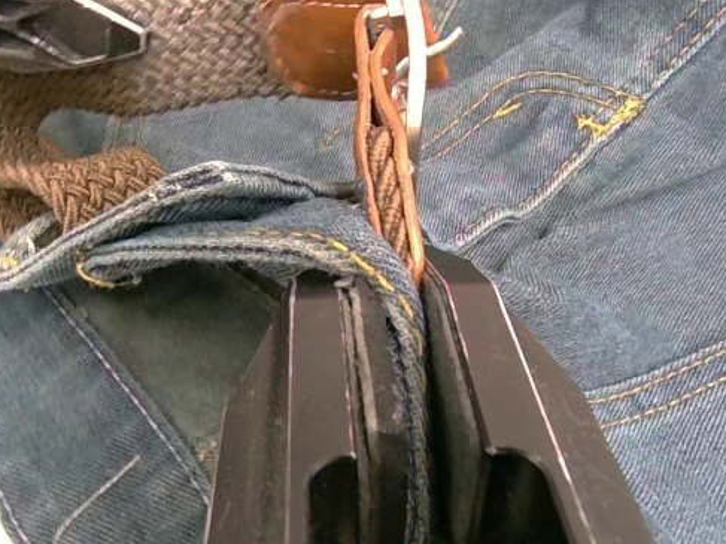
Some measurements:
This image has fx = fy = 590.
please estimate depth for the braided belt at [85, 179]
12.9 centimetres.
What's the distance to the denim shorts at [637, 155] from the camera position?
17.0 centimetres.
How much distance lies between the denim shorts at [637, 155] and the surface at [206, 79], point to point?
12.2 centimetres.
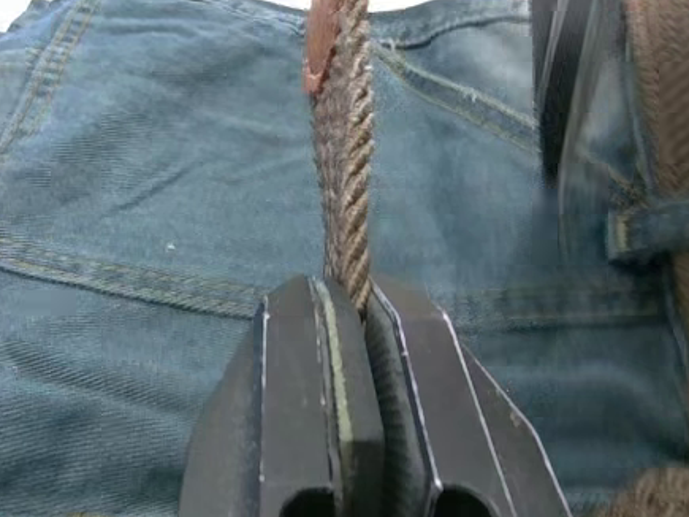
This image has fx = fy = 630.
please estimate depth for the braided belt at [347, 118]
8.8 centimetres.
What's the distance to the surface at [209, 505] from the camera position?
5.5 centimetres.
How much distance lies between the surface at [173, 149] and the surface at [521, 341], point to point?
12.8 centimetres.
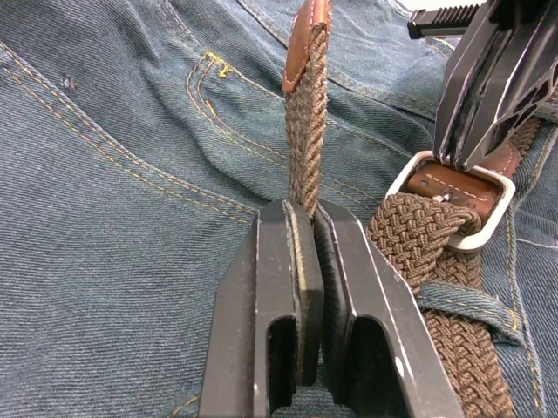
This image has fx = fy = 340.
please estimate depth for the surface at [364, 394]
6.0 centimetres.
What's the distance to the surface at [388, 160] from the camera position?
17.3 centimetres.
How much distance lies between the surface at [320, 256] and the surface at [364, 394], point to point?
2.6 centimetres.
